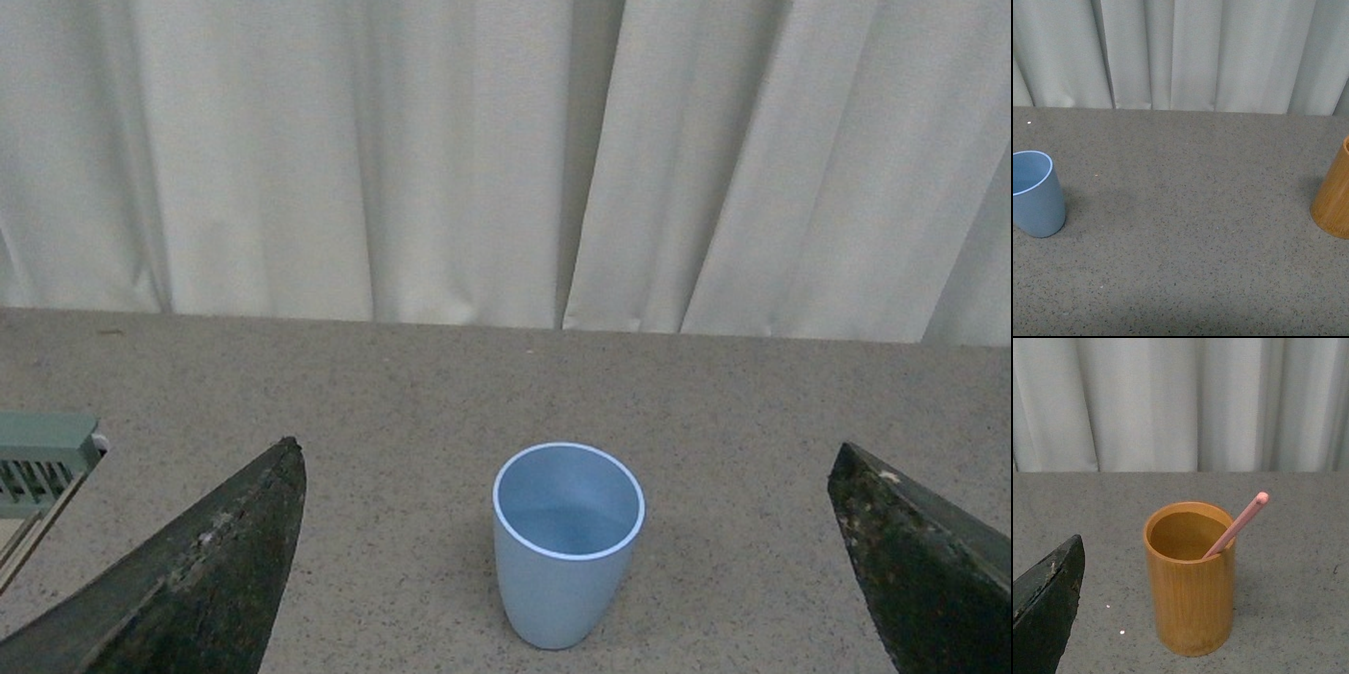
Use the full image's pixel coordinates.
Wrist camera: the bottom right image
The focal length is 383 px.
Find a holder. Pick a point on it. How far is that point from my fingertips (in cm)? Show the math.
Where the fingertips would meet: at (1232, 545), depth ~ 10.0 cm
Holder: at (1191, 585), depth ~ 32.1 cm
Forward = object depth - fingertip depth = 32.1 - 10.0 = 22.1 cm
Right of the fingertips ~ -1.8 cm
Down from the fingertips ~ 8.3 cm
Distance = sqrt(forward**2 + right**2 + down**2) = sqrt(22.1**2 + (-1.8)**2 + 8.3**2) = 23.7 cm
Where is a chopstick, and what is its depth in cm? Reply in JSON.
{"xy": [1236, 525], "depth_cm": 27.5}
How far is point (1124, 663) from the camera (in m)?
0.367
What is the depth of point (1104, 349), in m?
0.581
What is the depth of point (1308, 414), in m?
0.642
